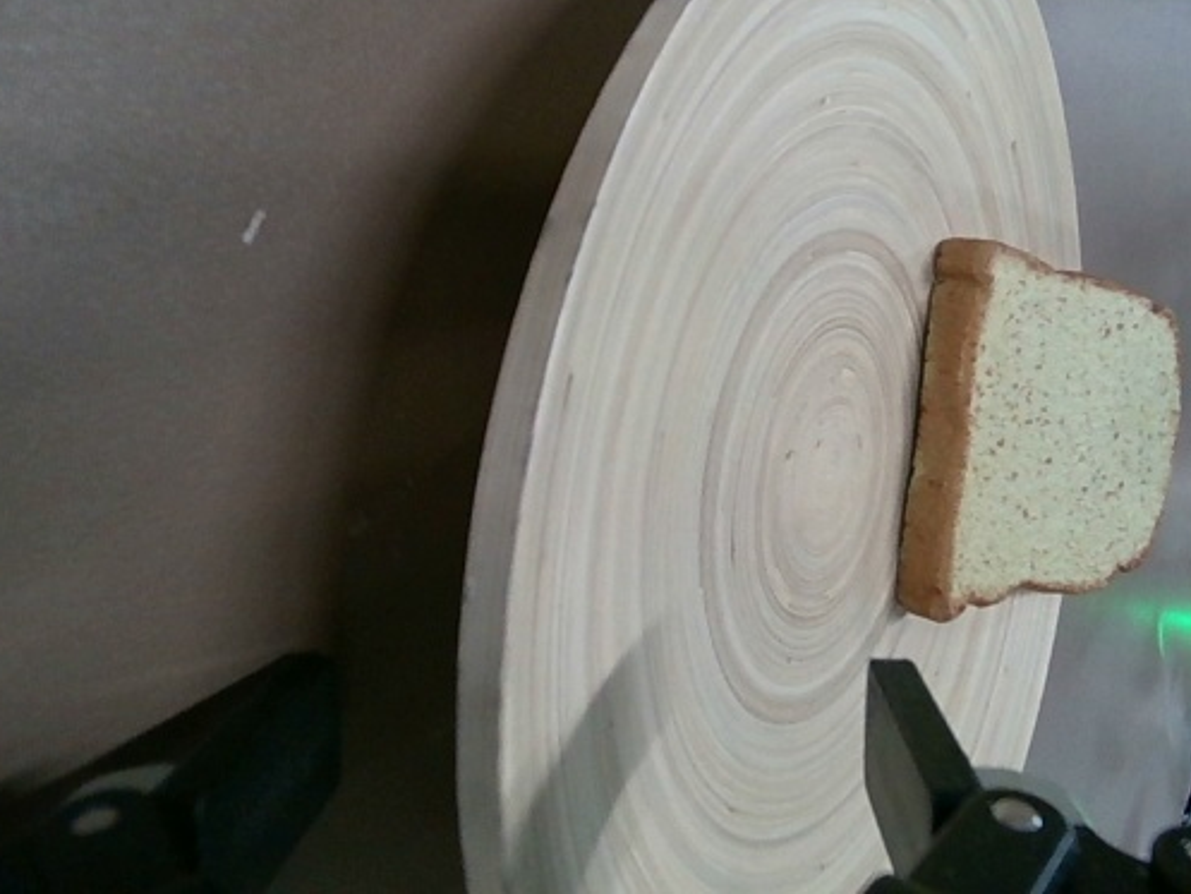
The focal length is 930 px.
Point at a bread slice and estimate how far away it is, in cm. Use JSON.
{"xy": [1050, 372], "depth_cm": 30.3}
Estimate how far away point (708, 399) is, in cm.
19.6
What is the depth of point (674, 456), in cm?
18.5
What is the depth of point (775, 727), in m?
0.231
